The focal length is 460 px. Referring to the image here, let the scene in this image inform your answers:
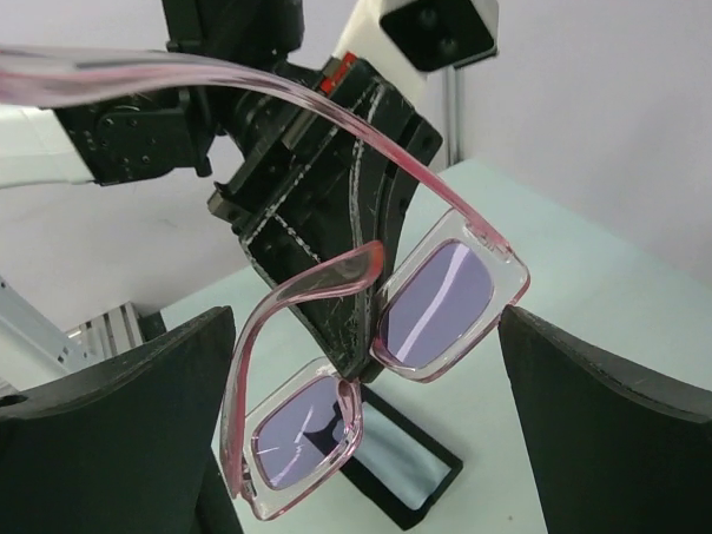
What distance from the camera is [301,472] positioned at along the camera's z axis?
0.178m

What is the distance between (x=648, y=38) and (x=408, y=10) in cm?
53.5

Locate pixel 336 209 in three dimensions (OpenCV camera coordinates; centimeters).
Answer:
(-0.8, -2.5, 20.2)

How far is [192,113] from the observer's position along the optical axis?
0.859 ft

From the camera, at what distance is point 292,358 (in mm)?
676

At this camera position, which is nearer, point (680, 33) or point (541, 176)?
point (680, 33)

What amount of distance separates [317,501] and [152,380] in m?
0.493

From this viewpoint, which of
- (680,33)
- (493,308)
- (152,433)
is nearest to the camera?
(152,433)

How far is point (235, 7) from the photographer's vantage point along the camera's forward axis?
0.744 feet

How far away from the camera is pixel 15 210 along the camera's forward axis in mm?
667

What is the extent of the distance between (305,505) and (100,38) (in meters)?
0.640

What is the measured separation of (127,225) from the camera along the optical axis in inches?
29.80

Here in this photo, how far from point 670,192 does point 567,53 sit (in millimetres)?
250

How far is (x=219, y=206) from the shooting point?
20.5cm

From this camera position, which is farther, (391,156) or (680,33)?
(680,33)

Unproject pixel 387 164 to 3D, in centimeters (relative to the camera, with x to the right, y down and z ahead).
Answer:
(1.4, -4.5, 20.3)

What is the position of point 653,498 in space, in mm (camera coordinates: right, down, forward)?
(46, 35, 69)

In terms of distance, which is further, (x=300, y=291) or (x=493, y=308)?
(x=300, y=291)

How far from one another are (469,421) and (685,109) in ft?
1.556

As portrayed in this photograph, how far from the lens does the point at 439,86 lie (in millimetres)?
901

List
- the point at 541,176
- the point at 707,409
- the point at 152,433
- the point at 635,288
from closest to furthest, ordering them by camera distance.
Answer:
the point at 707,409
the point at 152,433
the point at 635,288
the point at 541,176

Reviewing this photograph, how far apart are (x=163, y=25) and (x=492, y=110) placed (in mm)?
567

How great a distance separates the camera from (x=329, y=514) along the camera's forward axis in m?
0.512
